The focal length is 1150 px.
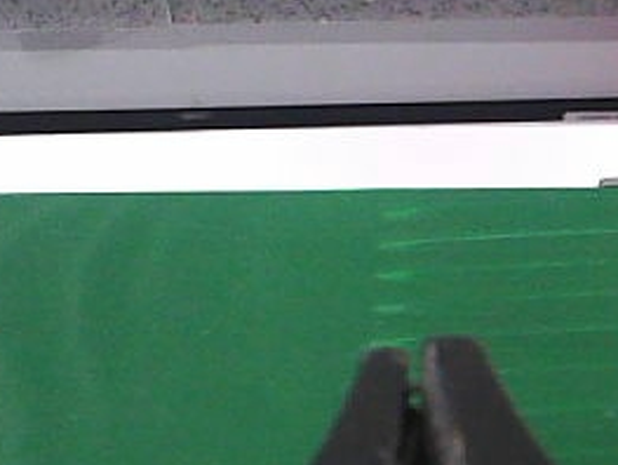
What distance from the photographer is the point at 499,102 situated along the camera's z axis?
545mm

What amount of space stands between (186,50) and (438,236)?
240mm

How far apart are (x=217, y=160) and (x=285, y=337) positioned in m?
0.24

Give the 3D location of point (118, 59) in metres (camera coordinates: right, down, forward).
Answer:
(-0.089, -0.081, 0.548)

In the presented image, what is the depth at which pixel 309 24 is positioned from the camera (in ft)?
1.71

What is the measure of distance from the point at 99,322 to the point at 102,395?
1.17 inches

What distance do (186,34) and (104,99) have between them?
0.189 feet

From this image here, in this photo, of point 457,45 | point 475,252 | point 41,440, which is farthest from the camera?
point 457,45

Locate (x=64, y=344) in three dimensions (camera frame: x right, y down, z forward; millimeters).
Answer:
(-63, 28, 312)

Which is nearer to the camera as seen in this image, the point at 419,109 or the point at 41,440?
the point at 41,440

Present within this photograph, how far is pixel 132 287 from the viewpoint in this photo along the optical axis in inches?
12.99

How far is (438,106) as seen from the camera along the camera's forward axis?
1.802 feet

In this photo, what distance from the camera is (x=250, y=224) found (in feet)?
1.15

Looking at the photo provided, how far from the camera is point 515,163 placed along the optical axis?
0.51 m

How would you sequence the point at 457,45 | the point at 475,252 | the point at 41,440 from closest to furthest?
the point at 41,440 → the point at 475,252 → the point at 457,45

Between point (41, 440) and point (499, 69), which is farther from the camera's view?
point (499, 69)

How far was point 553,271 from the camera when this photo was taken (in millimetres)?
319

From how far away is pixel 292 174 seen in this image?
1.688 feet

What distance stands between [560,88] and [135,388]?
0.31m

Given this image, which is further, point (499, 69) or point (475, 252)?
point (499, 69)

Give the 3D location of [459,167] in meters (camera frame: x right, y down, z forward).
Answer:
(0.066, -0.028, 0.508)

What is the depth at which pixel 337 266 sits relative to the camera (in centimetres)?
32.9

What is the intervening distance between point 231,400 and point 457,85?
0.953 ft
